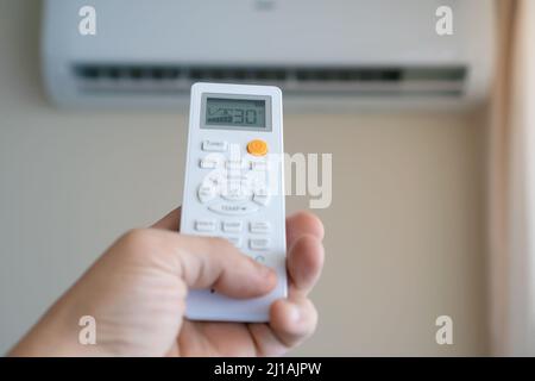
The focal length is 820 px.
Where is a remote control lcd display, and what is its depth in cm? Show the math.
Position in the image: (235, 113)
Edges: (206, 111), (264, 114)
Span in the image = √((264 - 206)² + (114 - 111)²) = 58 px
Actual span ≈ 3.4 cm
Distance from the camera = focal length · actual span / span in the image = 820 · 3.4 / 58 = 48.1 cm
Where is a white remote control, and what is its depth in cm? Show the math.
Position in the image: (235, 188)
Edges: (233, 86), (240, 319)
Span in the image = √((240 - 233)² + (319 - 86)²) = 233 px
Actual span ≈ 12.7 cm
Distance from the camera = focal length · actual span / span in the image = 820 · 12.7 / 233 = 44.7 cm
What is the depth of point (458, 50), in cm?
68.4
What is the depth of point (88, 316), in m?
0.39
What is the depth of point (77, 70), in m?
0.70
